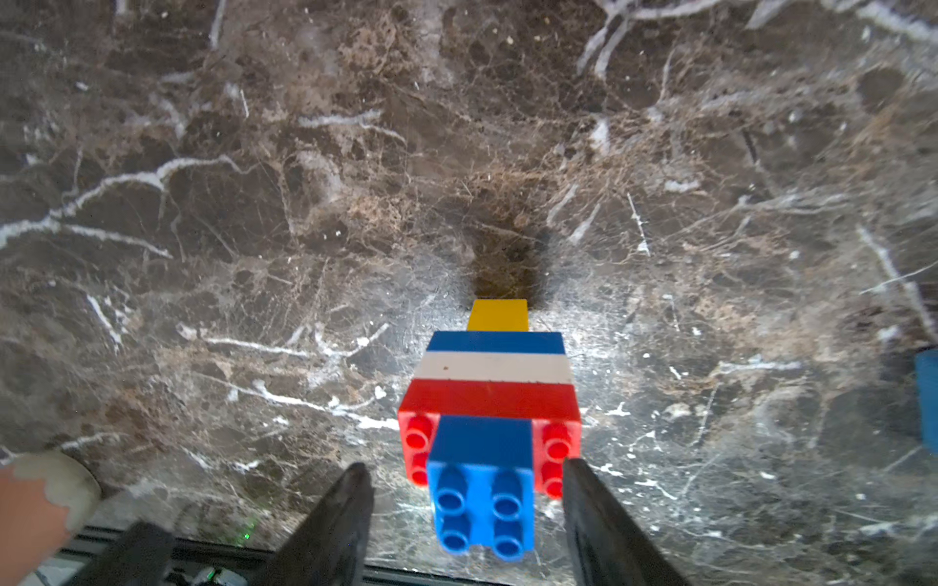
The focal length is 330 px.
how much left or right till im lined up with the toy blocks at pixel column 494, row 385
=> right 0.010 m
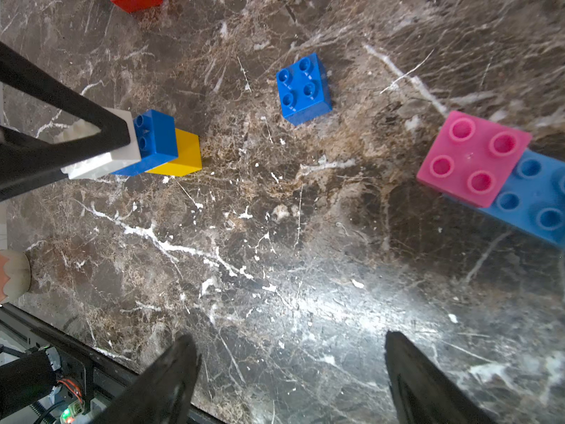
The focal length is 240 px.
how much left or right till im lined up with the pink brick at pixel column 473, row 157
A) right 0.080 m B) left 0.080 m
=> A)
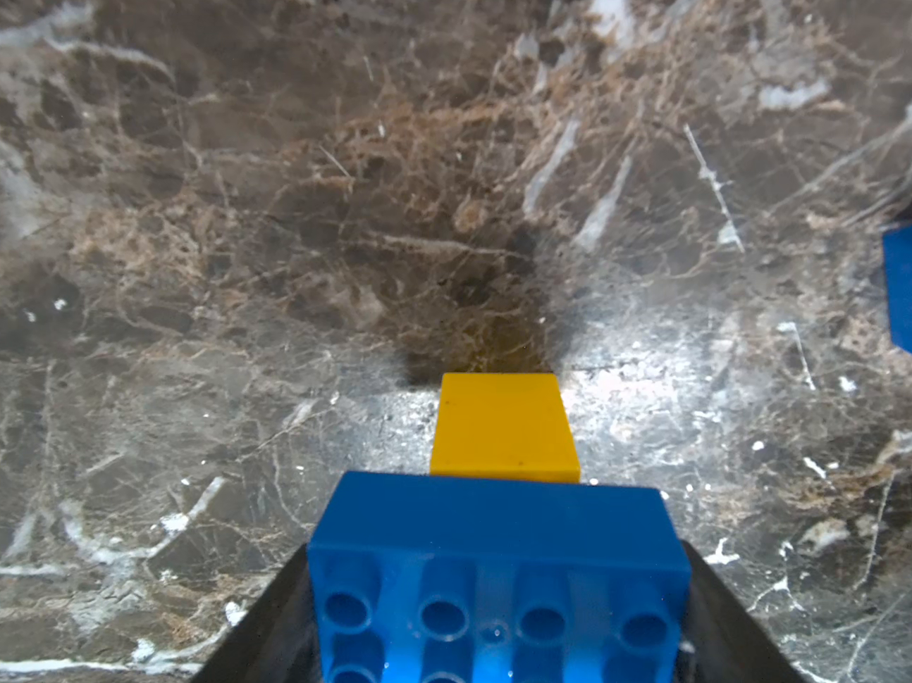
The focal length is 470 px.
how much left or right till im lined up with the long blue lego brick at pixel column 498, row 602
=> right 0.001 m
